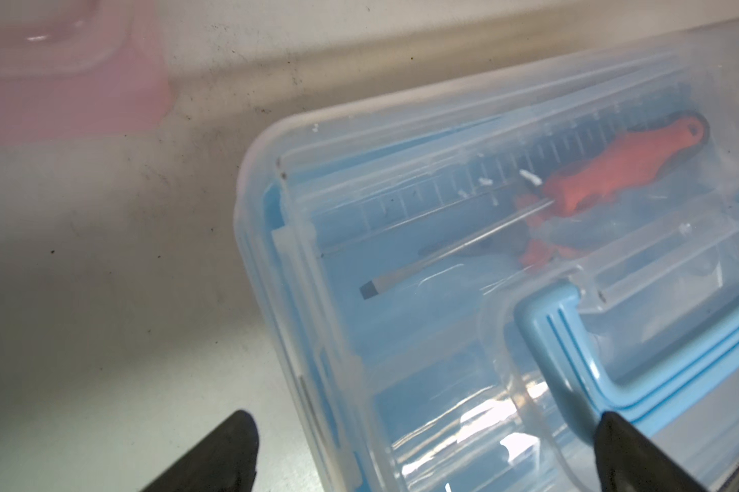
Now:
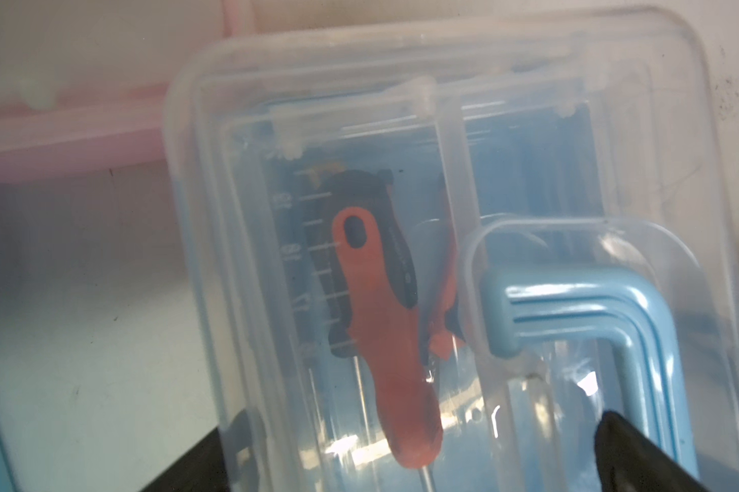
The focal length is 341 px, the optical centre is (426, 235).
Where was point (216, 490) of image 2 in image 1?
on the gripper
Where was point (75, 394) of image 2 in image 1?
out of view
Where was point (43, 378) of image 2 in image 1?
out of view
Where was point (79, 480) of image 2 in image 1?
out of view
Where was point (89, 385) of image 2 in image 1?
out of view
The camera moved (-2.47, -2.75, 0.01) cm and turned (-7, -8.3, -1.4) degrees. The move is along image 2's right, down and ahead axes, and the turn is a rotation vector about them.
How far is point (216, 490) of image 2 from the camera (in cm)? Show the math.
In image 1: it moves with the camera, so can't triangulate
Estimated depth ≈ 7.9 cm
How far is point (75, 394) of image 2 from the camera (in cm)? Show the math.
In image 1: out of view, so can't triangulate
Estimated depth ≈ 17.1 cm
